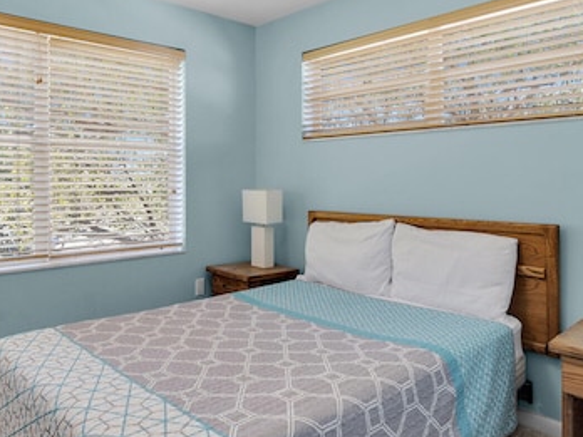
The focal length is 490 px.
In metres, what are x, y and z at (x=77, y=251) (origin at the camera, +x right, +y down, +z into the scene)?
(-1.38, 0.21, 3.10)

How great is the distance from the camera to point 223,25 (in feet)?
12.4

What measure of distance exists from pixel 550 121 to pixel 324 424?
1.92 meters

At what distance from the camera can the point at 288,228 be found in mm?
3905

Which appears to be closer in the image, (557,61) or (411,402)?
(411,402)

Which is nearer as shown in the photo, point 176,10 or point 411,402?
point 411,402

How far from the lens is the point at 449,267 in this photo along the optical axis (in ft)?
8.79

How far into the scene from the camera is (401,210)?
3.18 metres

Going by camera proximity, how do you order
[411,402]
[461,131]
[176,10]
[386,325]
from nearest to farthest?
[411,402] → [386,325] → [461,131] → [176,10]

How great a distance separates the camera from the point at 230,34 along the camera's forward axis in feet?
12.6

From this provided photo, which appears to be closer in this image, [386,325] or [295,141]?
[386,325]

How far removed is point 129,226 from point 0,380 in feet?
5.49

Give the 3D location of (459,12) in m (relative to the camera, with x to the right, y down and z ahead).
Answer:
(0.94, -1.17, 2.81)

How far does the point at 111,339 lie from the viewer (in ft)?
6.80

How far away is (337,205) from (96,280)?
171 cm

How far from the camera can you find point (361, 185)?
338 cm

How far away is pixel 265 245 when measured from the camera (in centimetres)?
371

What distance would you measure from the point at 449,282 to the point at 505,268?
0.27 meters

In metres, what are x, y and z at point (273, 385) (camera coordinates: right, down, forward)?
(-0.07, 0.55, 1.70)

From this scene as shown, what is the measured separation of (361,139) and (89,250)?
1.95m

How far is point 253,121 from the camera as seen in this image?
159 inches

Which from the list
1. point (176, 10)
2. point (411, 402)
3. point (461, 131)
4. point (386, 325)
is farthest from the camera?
point (176, 10)

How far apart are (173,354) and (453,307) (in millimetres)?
1462
